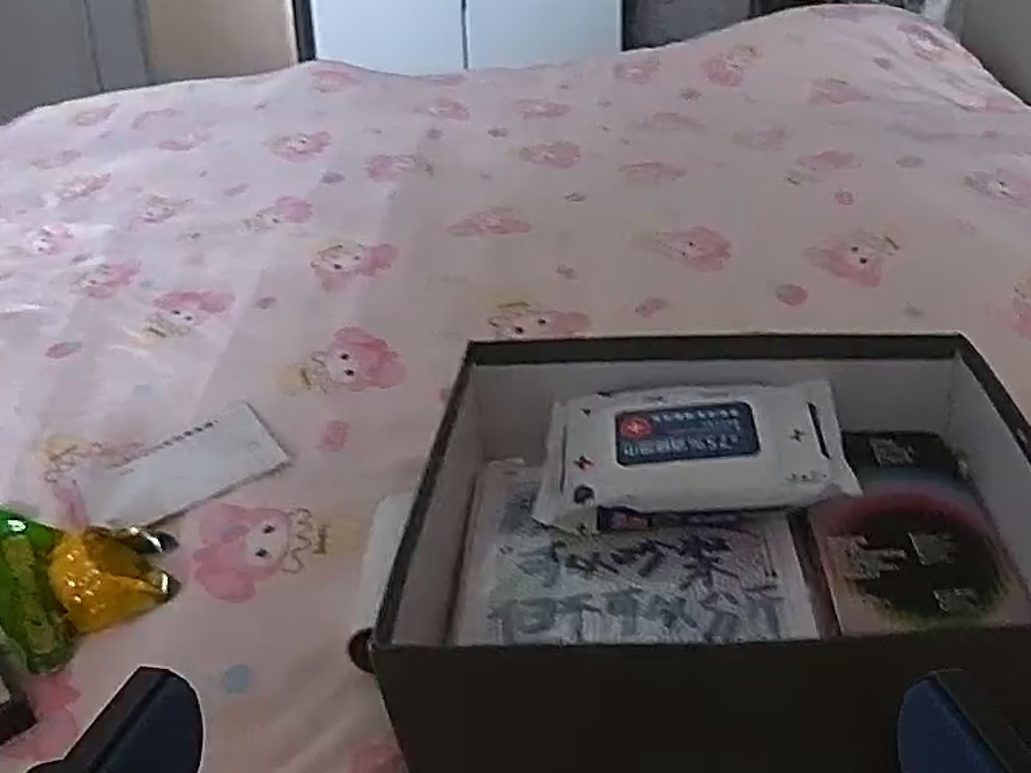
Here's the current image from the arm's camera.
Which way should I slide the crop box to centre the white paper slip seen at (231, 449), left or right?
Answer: left
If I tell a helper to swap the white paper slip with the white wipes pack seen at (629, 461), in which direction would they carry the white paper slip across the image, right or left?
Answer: right
